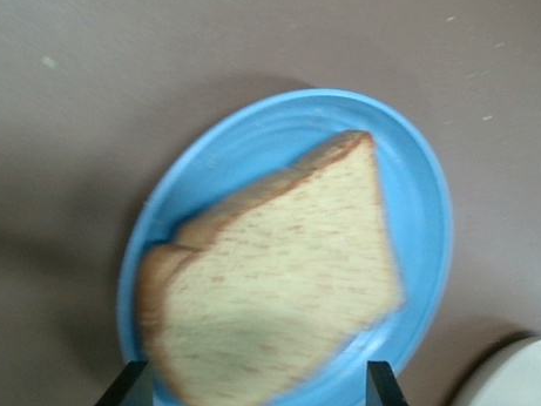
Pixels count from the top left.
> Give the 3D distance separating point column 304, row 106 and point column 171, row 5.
Straight line: 3.0 inches.
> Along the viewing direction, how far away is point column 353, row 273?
Looks like 10.3 inches.
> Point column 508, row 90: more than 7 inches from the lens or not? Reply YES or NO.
YES
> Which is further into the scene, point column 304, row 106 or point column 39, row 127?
point column 304, row 106
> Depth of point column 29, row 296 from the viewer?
8.0 inches.
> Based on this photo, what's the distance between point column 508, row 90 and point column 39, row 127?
11.8 inches or so.
